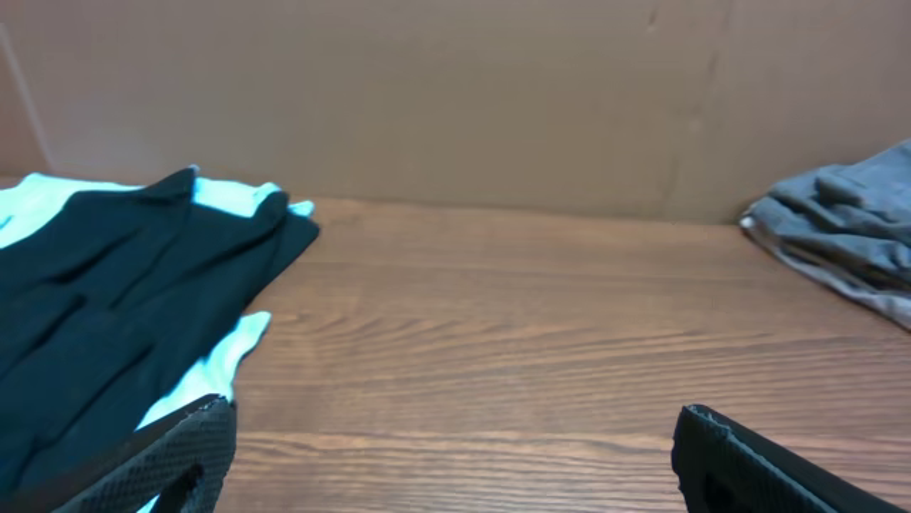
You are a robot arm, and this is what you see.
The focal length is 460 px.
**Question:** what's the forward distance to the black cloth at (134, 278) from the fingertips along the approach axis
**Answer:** Roughly 25.1 cm.

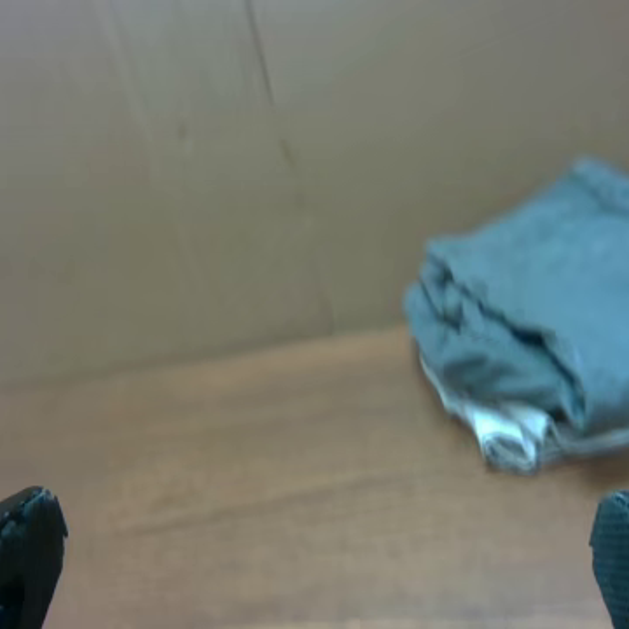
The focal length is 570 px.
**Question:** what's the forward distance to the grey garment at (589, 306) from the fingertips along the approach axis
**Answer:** Roughly 28.2 cm.

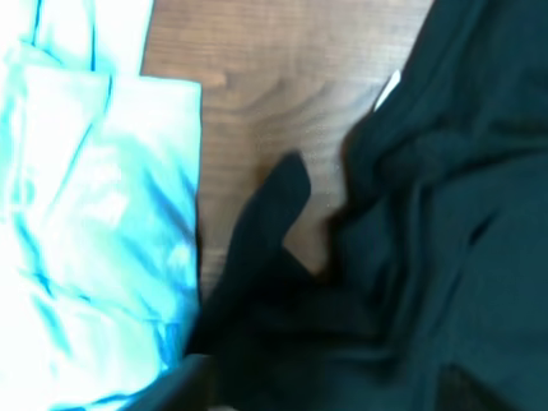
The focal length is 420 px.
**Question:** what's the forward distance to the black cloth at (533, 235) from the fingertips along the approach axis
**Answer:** Roughly 18.7 cm.

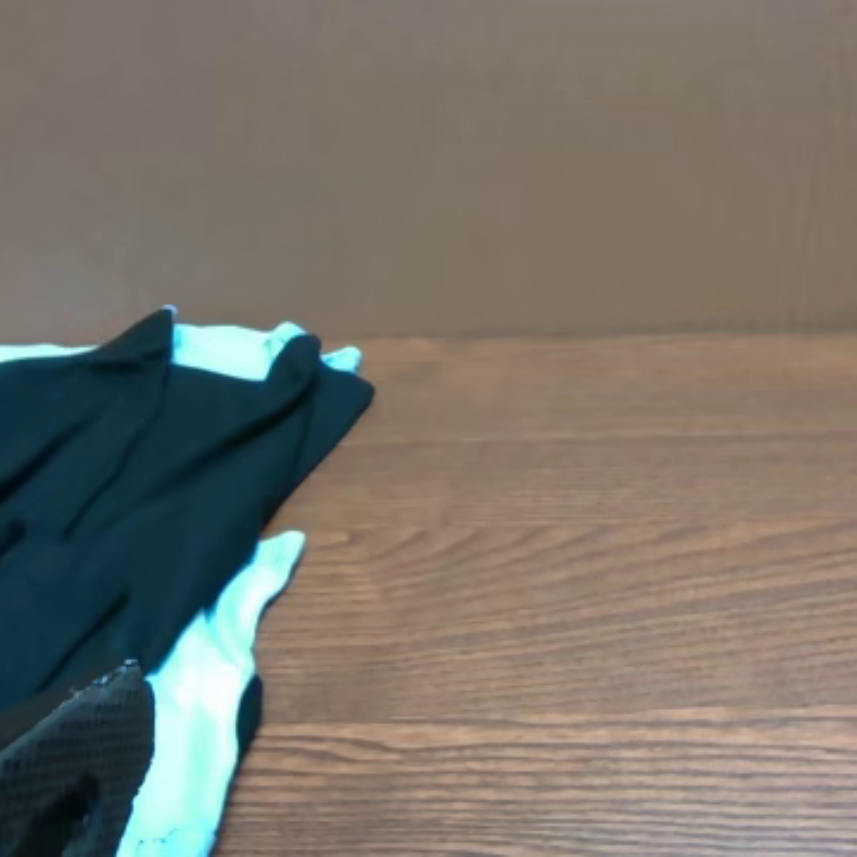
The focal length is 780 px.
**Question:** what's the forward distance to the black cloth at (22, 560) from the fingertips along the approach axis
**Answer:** Roughly 19.5 cm.

